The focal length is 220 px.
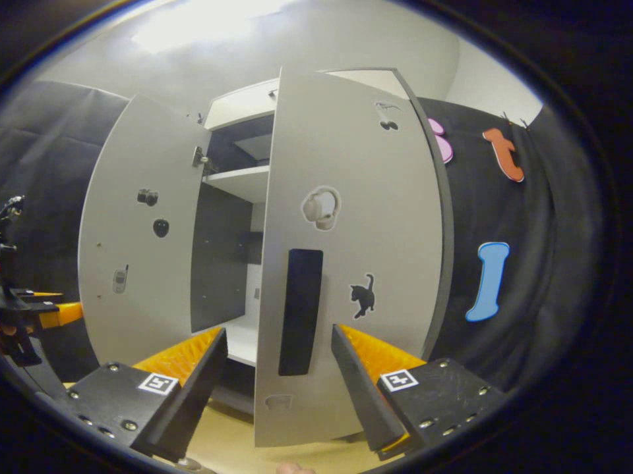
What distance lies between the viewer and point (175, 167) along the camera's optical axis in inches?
13.64

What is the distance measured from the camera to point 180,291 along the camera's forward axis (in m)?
0.360

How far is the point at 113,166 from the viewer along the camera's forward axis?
0.208 metres

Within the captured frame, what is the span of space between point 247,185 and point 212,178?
0.091 meters

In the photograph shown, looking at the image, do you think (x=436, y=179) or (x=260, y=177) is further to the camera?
(x=260, y=177)

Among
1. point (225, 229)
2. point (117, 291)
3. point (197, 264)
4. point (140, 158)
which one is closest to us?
point (117, 291)

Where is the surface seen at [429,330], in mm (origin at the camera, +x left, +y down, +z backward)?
(-179, 155, -260)

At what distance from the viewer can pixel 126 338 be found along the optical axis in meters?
0.212

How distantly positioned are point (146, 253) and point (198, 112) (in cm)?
95.1

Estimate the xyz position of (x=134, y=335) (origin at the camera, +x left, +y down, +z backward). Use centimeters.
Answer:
(31.0, 20.2, -23.0)

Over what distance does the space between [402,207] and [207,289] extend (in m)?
0.468

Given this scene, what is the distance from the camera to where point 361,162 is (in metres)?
0.237

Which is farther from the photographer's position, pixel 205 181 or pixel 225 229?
pixel 225 229

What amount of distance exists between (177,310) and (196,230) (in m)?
0.210

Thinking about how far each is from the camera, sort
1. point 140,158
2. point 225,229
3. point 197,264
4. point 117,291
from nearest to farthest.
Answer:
point 117,291
point 140,158
point 197,264
point 225,229

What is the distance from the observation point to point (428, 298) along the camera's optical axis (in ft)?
0.858

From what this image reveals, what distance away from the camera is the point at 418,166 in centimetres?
27.5

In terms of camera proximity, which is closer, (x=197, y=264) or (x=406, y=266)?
(x=406, y=266)

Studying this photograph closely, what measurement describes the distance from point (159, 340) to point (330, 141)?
1.589 ft

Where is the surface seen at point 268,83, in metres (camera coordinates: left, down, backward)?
(0.099, -0.455, -0.401)

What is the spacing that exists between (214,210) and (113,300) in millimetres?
349

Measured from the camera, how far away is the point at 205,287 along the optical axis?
0.447 m

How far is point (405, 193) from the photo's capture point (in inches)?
10.15
